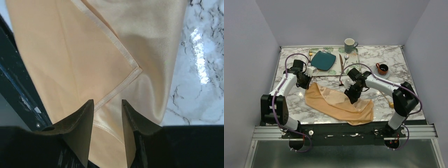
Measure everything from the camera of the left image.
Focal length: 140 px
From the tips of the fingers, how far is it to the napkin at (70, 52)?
~92 mm

